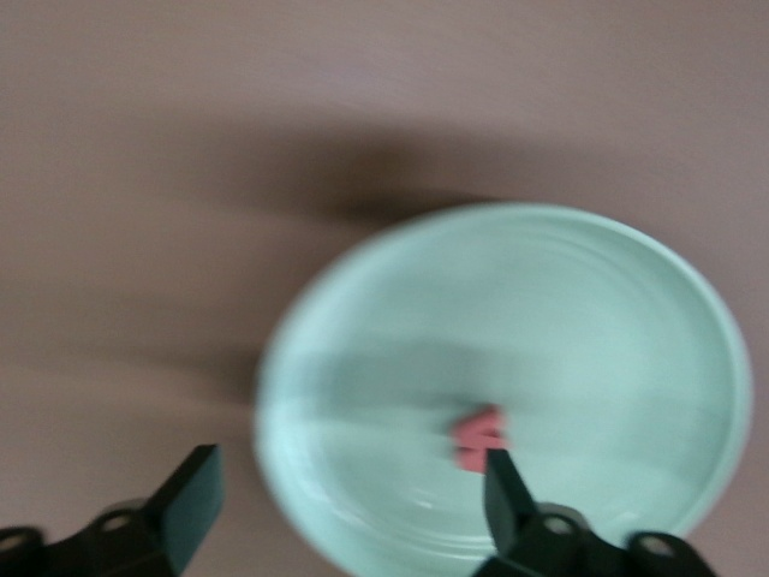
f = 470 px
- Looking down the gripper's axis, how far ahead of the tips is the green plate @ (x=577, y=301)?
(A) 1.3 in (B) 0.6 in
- A
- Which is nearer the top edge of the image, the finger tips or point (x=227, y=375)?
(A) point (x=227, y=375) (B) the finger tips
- A
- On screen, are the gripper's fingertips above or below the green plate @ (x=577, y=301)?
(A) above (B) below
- B
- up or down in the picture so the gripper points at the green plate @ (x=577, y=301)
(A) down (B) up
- B
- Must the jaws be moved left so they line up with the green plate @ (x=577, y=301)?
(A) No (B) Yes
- A
